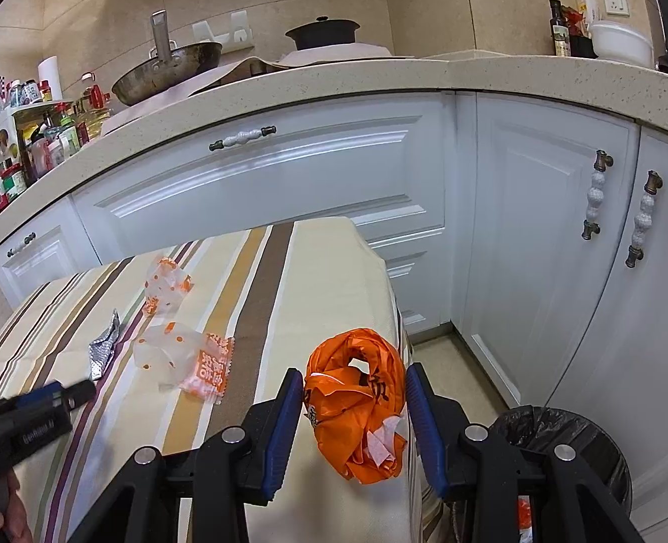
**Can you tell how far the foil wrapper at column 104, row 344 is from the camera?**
232 millimeters

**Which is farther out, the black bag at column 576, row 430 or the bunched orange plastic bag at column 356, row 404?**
The black bag

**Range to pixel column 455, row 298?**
789 millimeters

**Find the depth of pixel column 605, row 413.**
289 millimeters

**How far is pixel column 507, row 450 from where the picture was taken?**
60 millimeters

